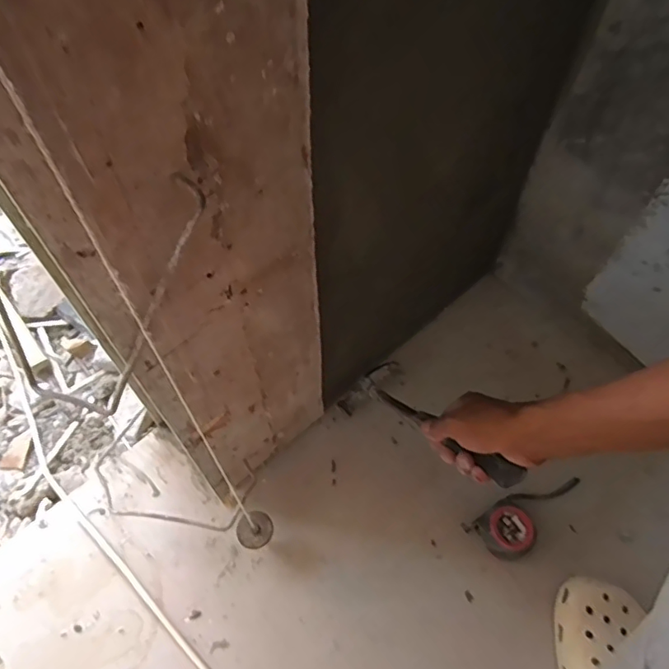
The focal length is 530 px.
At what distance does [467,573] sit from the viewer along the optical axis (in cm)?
63.6

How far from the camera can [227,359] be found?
1.471 ft

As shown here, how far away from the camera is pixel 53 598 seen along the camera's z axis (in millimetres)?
619

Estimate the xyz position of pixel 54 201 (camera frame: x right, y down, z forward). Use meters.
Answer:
(-0.129, -0.061, 0.245)

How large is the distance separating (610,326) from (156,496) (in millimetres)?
669

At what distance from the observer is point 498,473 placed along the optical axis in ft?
1.676

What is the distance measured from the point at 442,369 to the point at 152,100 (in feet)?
1.984

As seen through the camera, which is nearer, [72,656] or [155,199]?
[155,199]

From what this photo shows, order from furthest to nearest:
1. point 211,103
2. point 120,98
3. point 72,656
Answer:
point 72,656 > point 211,103 > point 120,98

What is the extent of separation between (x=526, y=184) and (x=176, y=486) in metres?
0.621

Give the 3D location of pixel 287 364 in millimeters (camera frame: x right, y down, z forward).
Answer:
(-48, 30, 537)

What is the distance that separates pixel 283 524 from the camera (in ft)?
2.172

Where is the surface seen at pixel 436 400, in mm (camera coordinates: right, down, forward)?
(145, 95, 758)

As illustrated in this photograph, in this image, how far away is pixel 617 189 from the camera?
24.85 inches

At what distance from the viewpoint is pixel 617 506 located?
68.3 centimetres

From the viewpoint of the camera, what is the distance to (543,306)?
828 millimetres

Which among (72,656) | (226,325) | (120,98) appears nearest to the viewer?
(120,98)

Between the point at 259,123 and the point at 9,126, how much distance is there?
0.131 meters

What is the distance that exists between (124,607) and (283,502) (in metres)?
0.214

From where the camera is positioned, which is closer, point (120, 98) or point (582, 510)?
point (120, 98)

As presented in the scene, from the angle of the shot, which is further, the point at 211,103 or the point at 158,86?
the point at 211,103

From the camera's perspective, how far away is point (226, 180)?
31.4 cm

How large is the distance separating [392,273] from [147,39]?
0.431 meters
